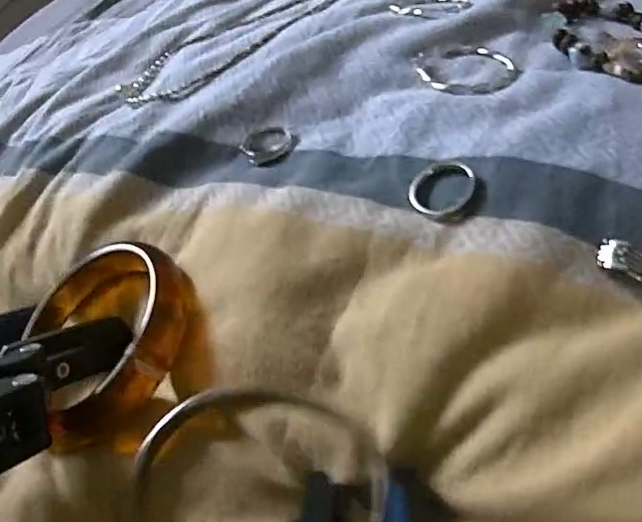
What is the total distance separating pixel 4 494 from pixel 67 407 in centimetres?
4.0

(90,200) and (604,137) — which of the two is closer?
(604,137)

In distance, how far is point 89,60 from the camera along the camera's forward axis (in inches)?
13.38

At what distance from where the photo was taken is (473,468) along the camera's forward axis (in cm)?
9.2

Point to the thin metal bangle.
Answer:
(206, 414)

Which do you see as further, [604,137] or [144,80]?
[144,80]

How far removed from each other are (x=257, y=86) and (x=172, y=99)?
5.1 centimetres

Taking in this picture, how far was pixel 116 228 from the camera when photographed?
0.185 metres

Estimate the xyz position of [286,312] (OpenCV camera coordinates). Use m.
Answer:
(-0.009, 0.014, 0.135)

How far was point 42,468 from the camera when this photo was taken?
0.411 feet

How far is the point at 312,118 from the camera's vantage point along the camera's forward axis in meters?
0.190

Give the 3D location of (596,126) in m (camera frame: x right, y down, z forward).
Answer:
(0.091, -0.050, 0.147)

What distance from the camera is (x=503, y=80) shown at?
174 mm

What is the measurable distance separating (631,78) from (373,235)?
127mm

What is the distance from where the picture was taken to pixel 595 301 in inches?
4.29

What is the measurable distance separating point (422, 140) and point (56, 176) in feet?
0.600

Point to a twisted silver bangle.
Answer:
(466, 69)

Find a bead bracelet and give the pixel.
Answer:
[612, 36]

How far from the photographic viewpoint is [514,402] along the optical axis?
0.099 m

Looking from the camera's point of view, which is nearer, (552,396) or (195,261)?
(552,396)
